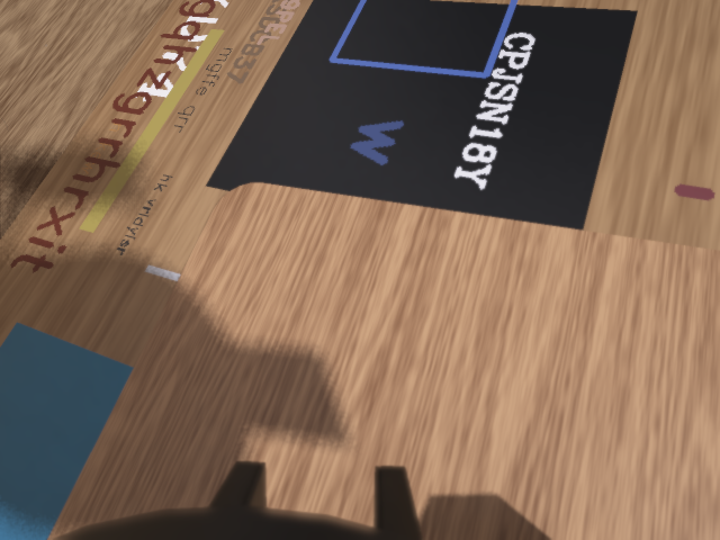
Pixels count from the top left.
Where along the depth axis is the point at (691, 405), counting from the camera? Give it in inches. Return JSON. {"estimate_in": 5.9}
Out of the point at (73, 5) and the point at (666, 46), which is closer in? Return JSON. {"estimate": "point at (666, 46)"}
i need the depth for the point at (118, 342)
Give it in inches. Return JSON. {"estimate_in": 8.1}
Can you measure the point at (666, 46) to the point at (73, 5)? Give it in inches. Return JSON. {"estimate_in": 17.8}
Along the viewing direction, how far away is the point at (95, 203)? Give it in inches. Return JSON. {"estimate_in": 9.6}
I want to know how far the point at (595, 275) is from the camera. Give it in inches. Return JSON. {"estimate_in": 6.9}
